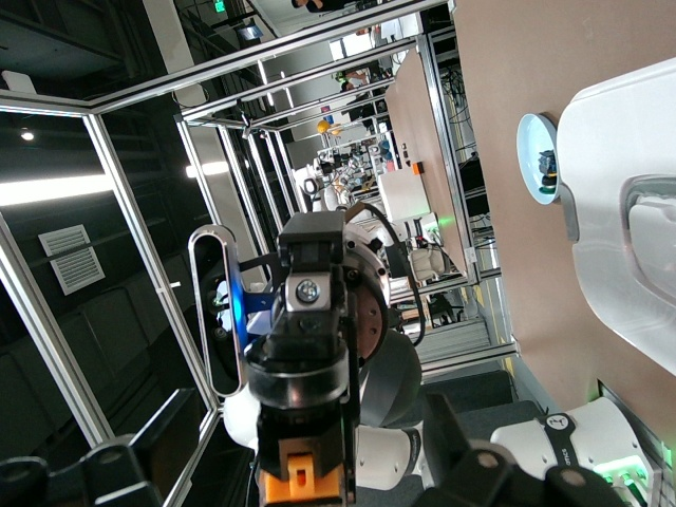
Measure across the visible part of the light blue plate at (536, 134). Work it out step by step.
Actual size ≈ 18.8 cm
Edge pixels: (535, 114), (540, 203)
Size in the image = √((540 − 535)² + (203 − 114)²) = 89 px
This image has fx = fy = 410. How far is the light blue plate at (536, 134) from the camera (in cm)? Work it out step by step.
Distance from the camera = focal length × actual size / size in the image = 410 × 18.8 / 89 = 86.6 cm
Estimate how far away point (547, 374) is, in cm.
116.7
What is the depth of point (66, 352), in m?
1.018
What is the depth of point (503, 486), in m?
0.097
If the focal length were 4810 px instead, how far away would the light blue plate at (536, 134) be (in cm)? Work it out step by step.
Distance from the camera = focal length × actual size / size in the image = 4810 × 18.8 / 89 = 1016.0 cm
